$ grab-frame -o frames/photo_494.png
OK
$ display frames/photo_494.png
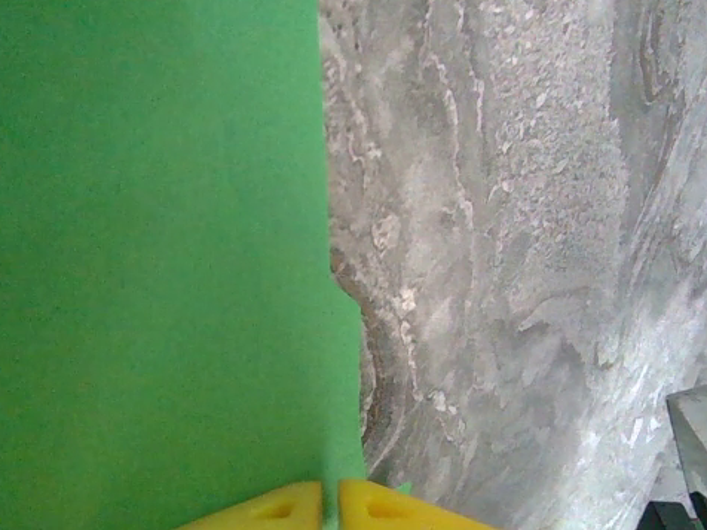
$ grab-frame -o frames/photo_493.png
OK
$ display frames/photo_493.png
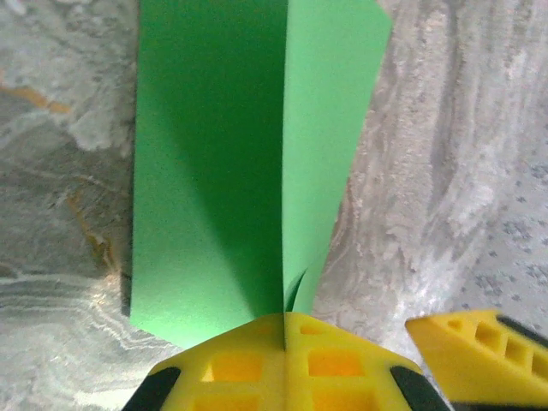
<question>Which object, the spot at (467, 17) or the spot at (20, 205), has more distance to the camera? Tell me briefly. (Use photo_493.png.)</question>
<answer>The spot at (467, 17), by depth.</answer>
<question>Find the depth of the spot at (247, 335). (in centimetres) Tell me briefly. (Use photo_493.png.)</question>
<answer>Roughly 8cm.</answer>
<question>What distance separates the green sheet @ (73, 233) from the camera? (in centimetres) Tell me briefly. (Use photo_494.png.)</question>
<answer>Looks like 5cm.</answer>
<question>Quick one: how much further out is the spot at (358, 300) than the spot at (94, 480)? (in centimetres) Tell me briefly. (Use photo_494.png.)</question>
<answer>3cm, approximately.</answer>
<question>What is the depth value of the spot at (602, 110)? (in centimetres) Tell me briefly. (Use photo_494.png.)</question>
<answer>About 14cm.</answer>
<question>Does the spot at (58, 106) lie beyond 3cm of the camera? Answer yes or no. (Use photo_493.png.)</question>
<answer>yes</answer>
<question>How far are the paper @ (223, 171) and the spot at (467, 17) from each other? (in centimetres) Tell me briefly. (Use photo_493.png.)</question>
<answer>Straight line: 17cm.</answer>
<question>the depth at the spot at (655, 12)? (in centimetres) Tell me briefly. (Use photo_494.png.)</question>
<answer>Roughly 15cm.</answer>
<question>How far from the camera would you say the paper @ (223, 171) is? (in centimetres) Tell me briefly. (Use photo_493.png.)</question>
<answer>10cm from the camera.</answer>
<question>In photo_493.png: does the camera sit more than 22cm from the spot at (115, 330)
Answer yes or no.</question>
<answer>no</answer>
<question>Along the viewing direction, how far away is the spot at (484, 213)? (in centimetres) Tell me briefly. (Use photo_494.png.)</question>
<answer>Approximately 11cm.</answer>
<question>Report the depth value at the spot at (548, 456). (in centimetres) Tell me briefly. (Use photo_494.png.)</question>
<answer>Approximately 21cm.</answer>
